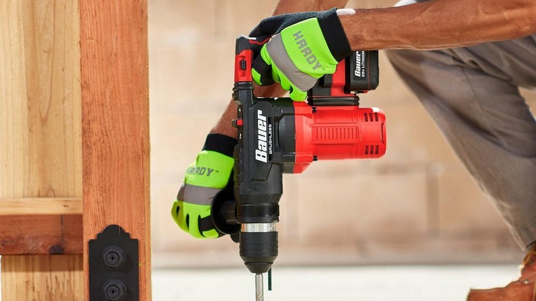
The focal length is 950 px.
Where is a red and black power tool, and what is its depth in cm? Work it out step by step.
Position in the image: (292, 145)
Opposite edges: (228, 231), (360, 52)
Apparent size = √((360 - 228)² + (231 - 52)²) = 222 px
Real size ≈ 33.1 cm
Distance from the camera = focal length × real size / apparent size = 950 × 33.1 / 222 = 141.6 cm
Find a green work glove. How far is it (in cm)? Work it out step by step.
Position in the image: (204, 186)
Opposite edges: (187, 231), (222, 135)
Apparent size = √((222 - 187)² + (231 - 135)²) = 102 px
Real size ≈ 16.6 cm
Distance from the camera = focal length × real size / apparent size = 950 × 16.6 / 102 = 154.6 cm
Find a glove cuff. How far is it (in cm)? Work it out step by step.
Position in the image: (334, 34)
Opposite edges: (325, 11), (343, 58)
Apparent size = √((343 - 325)² + (58 - 11)²) = 50 px
Real size ≈ 7.2 cm
Distance from the camera = focal length × real size / apparent size = 950 × 7.2 / 50 = 136.8 cm
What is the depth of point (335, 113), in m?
1.43
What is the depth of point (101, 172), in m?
1.33
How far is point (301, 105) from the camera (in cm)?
142.2
